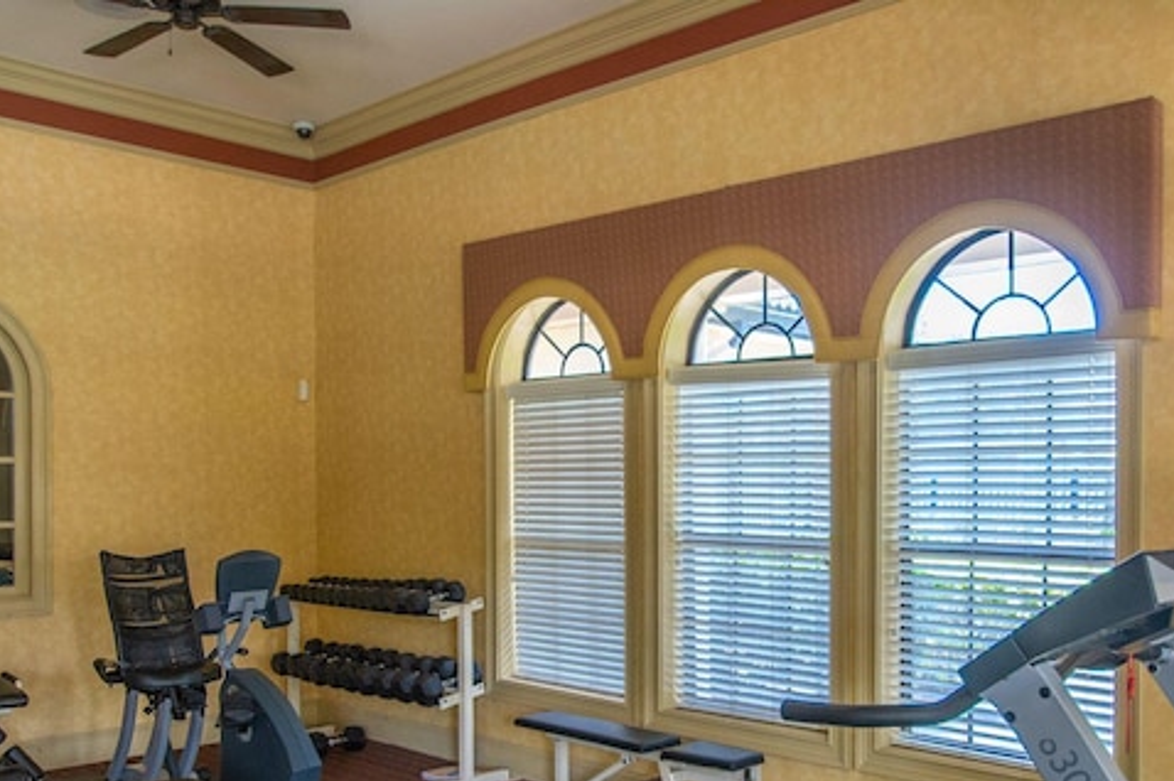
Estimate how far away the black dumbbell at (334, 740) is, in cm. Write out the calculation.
Endpoints: (312, 742), (367, 735)
Actual size ≈ 32.8 cm
Apparent size = sqrt((367 - 312)^2 + (742 - 735)^2) = 55 px
Focal length ≈ 1130 px
Distance = focal length * actual size / apparent size = 1130 * 32.8 / 55 = 673.9 cm
